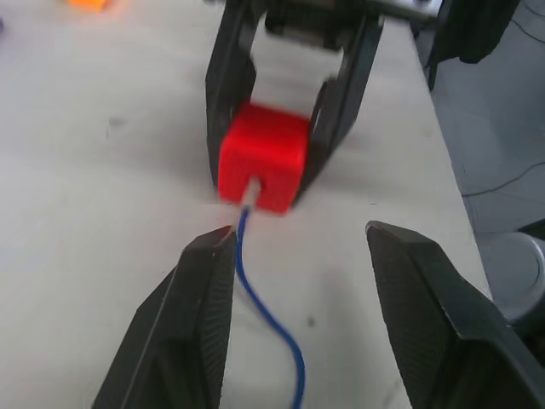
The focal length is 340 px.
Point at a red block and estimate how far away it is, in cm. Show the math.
Position in the image: (264, 145)
Opposite edges: (221, 147), (303, 168)
Size in pixels = sqrt((303 - 221)^2 + (168 - 147)^2) = 85 px
Real size: about 3.0 cm
Depth = focal length * real size / size in pixels = 340 * 3.0 / 85 = 12.0 cm
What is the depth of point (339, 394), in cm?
10.1
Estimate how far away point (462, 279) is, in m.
0.07
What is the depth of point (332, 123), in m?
0.12
